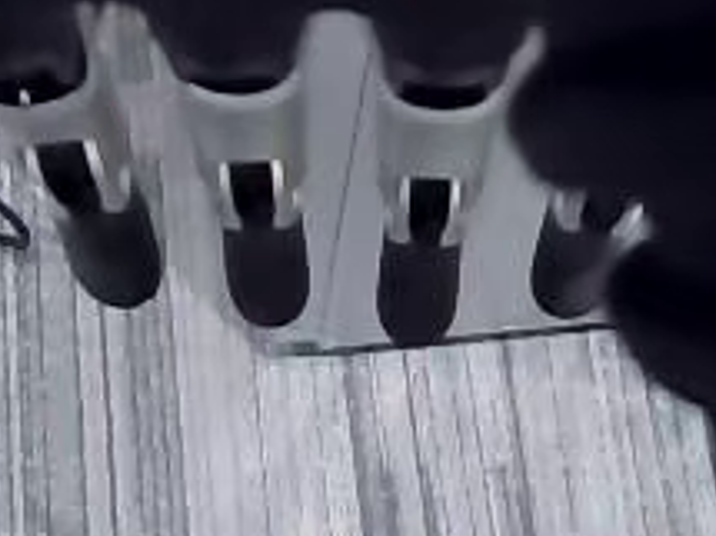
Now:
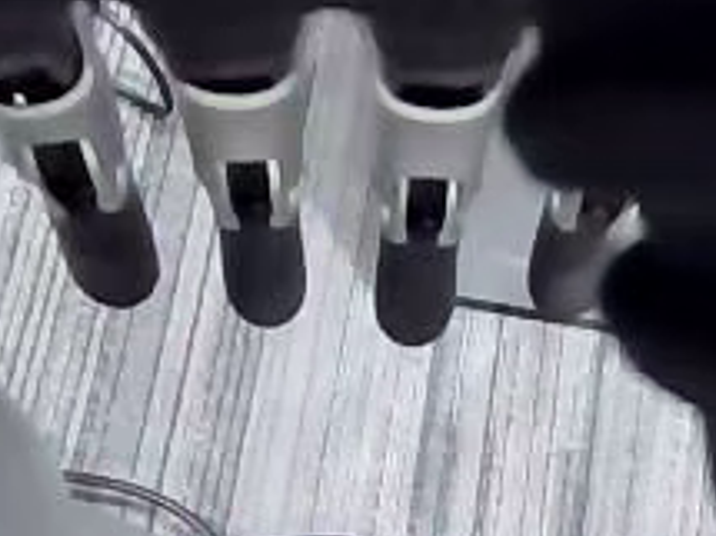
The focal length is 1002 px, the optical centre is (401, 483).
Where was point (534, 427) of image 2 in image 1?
[463, 450]
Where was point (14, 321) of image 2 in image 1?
out of view
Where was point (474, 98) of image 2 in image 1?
on the gripper
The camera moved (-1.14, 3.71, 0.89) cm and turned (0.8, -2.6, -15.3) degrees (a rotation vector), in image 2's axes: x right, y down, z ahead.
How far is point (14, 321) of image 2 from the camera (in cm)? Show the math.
In image 1: out of view, so can't triangulate
Depth by eye ~ 58.7 cm
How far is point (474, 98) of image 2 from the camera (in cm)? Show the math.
In image 1: it moves with the camera, so can't triangulate
Depth by eye ~ 12.5 cm
